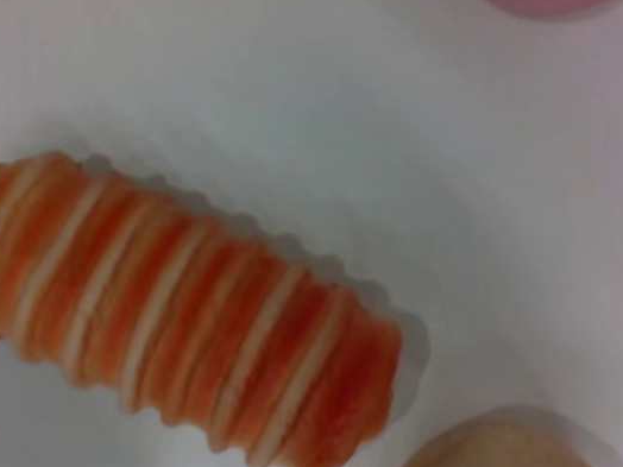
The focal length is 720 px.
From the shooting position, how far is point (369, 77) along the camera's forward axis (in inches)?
8.92

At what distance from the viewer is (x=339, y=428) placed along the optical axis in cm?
19.4

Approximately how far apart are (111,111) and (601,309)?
0.163 metres

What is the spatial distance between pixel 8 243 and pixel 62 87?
62mm

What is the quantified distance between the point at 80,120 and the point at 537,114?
0.473 feet

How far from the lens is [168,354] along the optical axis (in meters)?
0.194

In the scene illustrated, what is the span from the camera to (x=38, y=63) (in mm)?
236

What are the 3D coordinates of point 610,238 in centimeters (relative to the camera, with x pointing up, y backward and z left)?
(-0.1, -21.7, -8.8)

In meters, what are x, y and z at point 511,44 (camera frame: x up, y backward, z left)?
(0.058, -0.224, -0.061)

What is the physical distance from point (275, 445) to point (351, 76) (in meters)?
0.114

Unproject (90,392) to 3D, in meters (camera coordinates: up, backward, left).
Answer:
(-0.051, -0.228, 0.070)

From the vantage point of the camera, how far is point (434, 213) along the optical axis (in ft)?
0.728

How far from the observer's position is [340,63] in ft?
0.747

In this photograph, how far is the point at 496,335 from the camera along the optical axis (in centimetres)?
21.8

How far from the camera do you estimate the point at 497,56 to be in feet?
0.734

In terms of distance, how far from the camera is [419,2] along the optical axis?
0.227 m

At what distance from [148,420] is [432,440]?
8.8 cm

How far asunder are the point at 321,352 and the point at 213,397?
1.24 inches
